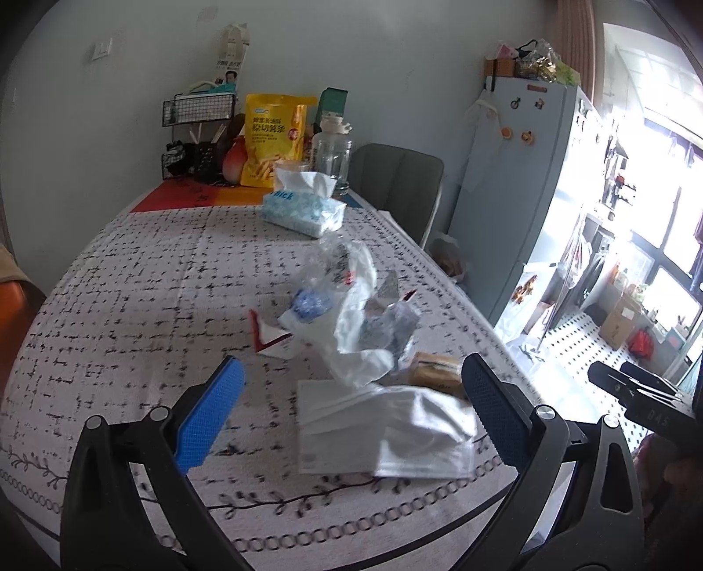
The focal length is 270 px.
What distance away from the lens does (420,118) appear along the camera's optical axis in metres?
1.071

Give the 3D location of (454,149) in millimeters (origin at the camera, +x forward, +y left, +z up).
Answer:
(1206, -539, 686)

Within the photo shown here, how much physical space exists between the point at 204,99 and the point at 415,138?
929 millimetres

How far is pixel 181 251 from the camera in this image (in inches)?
15.05

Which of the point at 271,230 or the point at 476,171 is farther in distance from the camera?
the point at 476,171

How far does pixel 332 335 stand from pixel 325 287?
0.057 metres

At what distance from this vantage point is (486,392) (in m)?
0.083

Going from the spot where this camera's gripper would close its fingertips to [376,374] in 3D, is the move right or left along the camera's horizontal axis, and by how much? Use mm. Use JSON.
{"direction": "right", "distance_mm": 22}

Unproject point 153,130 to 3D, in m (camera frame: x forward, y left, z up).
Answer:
(0.714, 0.768, 0.587)

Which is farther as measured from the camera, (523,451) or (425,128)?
(425,128)

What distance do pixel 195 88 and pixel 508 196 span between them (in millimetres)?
1387

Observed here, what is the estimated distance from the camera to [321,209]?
478 millimetres

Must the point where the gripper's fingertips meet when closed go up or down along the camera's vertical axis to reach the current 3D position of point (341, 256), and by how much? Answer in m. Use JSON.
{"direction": "up", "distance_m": 0.058}

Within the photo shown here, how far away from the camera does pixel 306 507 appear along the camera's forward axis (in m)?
0.139

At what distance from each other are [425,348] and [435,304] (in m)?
0.099

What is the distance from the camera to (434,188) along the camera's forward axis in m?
0.872

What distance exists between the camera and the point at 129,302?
26.3 cm

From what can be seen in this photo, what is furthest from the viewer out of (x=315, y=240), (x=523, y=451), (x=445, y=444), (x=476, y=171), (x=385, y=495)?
(x=476, y=171)

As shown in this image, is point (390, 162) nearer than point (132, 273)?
No

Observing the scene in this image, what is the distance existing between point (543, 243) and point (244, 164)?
4.123 ft

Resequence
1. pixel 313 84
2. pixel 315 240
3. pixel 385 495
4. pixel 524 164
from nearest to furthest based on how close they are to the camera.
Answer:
pixel 385 495 → pixel 315 240 → pixel 313 84 → pixel 524 164

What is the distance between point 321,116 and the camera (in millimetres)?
897

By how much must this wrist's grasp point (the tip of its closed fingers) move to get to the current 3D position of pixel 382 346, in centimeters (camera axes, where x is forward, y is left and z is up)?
(10.6, -2.9, -2.3)

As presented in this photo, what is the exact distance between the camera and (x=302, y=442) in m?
0.185

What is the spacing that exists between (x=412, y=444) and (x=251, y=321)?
0.693 ft

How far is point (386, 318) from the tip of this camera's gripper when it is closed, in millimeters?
119

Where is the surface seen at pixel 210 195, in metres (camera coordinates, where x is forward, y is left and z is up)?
(0.634, 0.380, 0.234)
